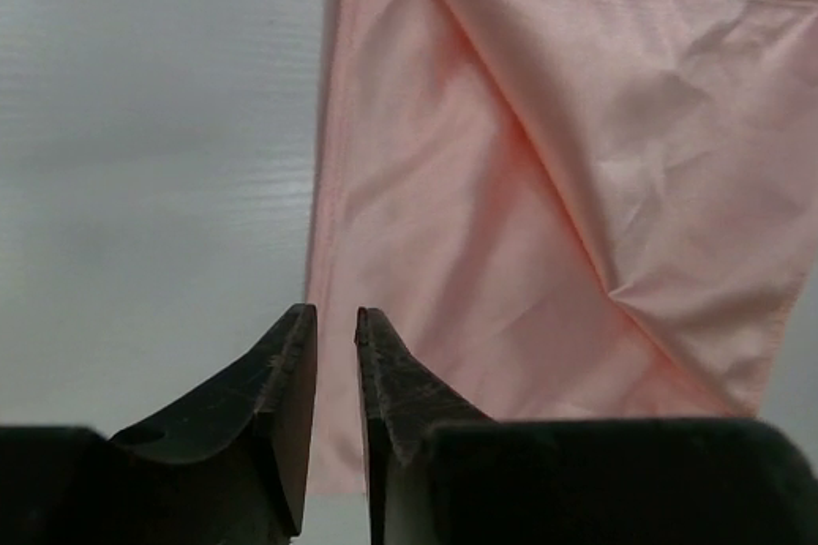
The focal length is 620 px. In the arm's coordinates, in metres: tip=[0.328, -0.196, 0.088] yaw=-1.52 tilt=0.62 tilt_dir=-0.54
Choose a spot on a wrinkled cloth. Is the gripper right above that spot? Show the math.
Wrinkled cloth: at (588, 120)
Spot straight below the gripper: (260, 217)
Gap right in the image ≈ 0.134 m
Gap up in the image ≈ 0.025 m
Image right, in the arm's axes = (cos(yaw), sin(yaw)) = (cos(-1.52), sin(-1.52)) = (0.051, -0.999)
Image up, in the arm's axes = (-sin(yaw), cos(yaw)) = (0.999, 0.051)
Move = gap right × image right + gap up × image up = 0.134 × (0.051, -0.999) + 0.025 × (0.999, 0.051) = (0.032, -0.133) m
Target = tip + move = (0.328, -0.196) + (0.032, -0.133) = (0.360, -0.329) m
Length of the move = √(0.032² + (-0.133)²) = 0.137 m
Lined up (within 0.02 m)? 0.137 ≥ 0.02, so no
